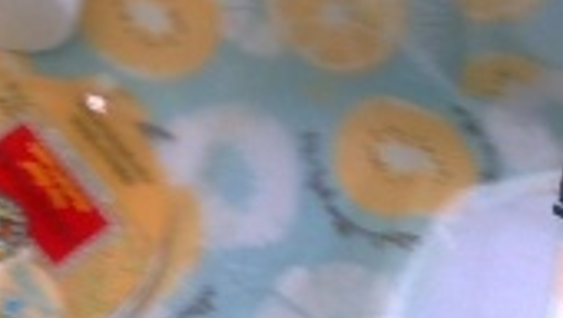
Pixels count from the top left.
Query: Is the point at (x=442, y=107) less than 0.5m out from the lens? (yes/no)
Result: yes
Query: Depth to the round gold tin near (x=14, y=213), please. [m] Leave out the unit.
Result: 0.169
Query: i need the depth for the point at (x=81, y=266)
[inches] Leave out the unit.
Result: 6.7
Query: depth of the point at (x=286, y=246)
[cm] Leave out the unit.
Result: 21.5
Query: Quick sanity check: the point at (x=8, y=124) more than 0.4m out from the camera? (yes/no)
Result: no
